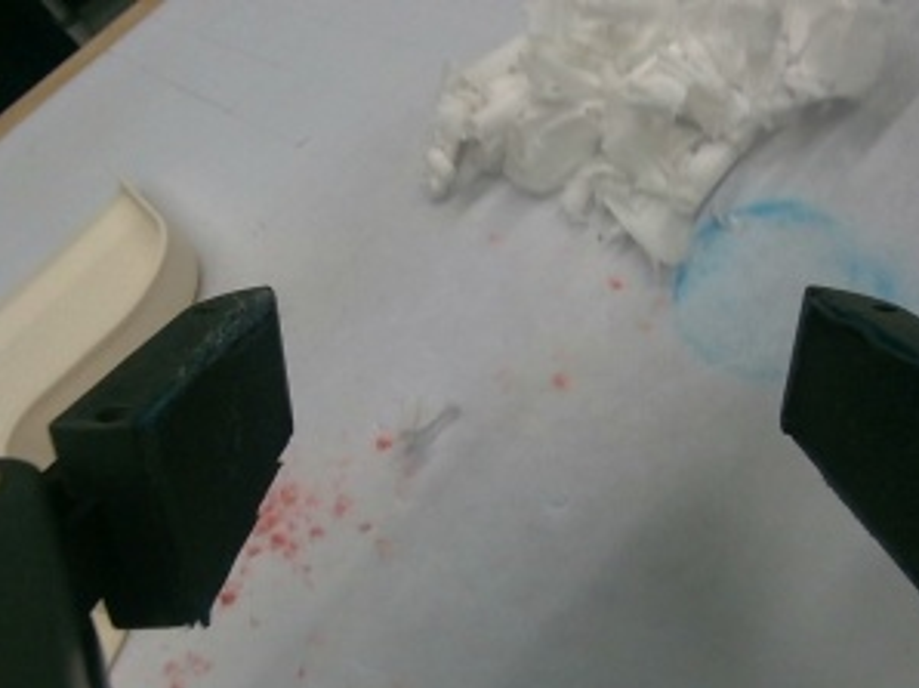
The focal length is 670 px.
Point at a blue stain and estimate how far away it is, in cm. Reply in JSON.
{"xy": [772, 248], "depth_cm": 15.6}
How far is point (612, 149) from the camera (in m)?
0.179
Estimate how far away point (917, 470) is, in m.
0.078
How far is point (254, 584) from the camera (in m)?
0.157
